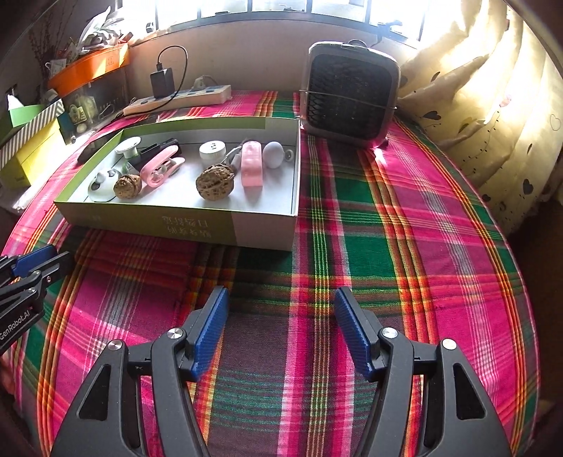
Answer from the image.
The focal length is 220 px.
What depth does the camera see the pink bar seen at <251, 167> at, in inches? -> 6.8 inches
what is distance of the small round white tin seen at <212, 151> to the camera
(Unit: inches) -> 7.6 inches
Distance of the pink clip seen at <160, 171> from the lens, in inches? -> 7.1 inches
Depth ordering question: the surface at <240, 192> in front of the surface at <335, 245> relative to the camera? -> No
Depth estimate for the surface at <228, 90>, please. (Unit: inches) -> 14.6 inches
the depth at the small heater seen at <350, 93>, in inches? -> 7.8 inches
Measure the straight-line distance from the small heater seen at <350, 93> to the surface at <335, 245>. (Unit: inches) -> 7.0 inches
